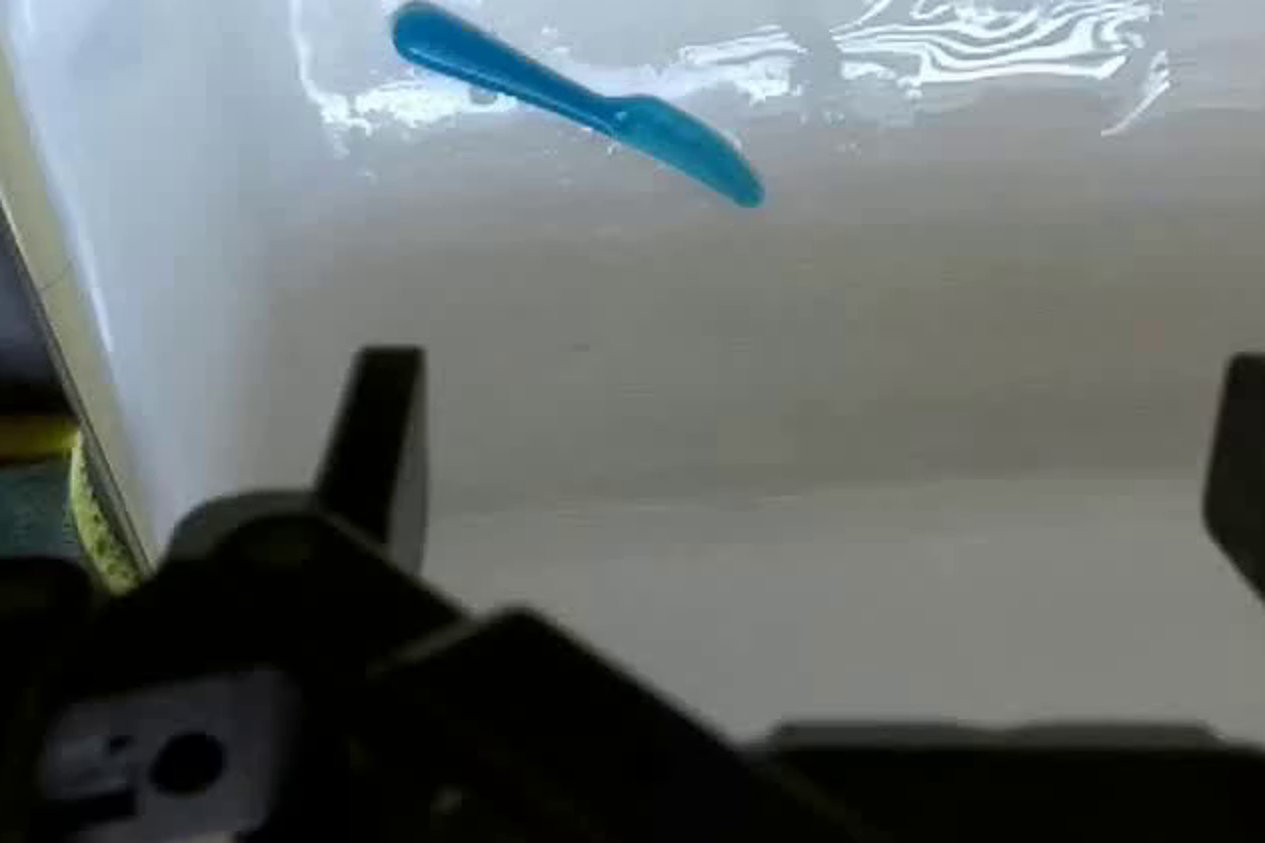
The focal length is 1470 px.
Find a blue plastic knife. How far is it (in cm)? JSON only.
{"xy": [582, 102], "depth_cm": 59.6}
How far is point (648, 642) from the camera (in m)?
0.712
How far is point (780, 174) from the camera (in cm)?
62.2
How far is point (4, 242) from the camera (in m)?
0.359
